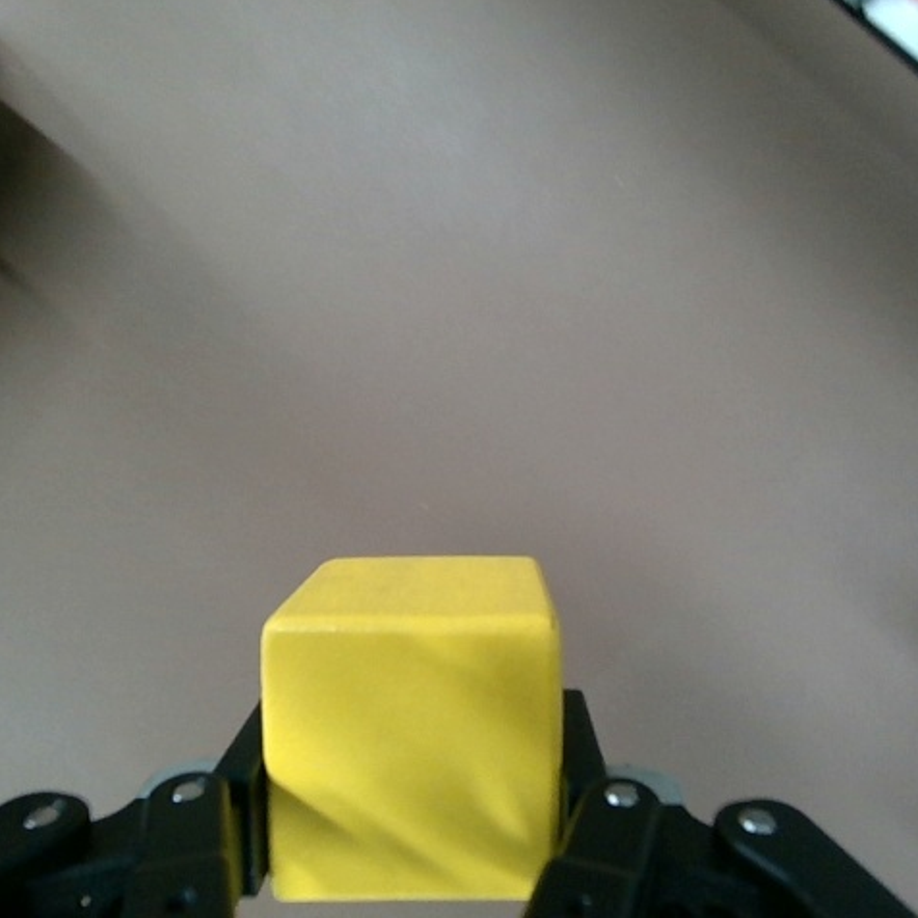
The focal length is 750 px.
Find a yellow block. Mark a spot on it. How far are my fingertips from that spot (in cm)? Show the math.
Where the fingertips would meet: pixel (430, 729), depth: about 16.4 cm
Yellow block: pixel (411, 668), depth: about 12.4 cm
Ahead = object depth - fingertip depth = 12.4 - 16.4 = -4.0 cm
Right of the fingertips: about 0.0 cm
Down from the fingertips: about -2.5 cm
Straight-line distance = sqrt(ahead^2 + right^2 + down^2) = sqrt((-4.0)^2 + 0.0^2 + (-2.5)^2) = 4.7 cm
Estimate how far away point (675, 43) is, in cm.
47.7
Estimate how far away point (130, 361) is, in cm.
54.2
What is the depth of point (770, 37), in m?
0.470
